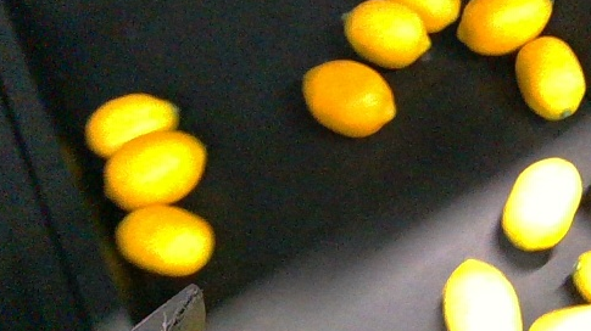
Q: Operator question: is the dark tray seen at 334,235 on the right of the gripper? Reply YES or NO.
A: NO
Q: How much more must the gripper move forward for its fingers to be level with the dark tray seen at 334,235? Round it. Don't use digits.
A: Eleven inches
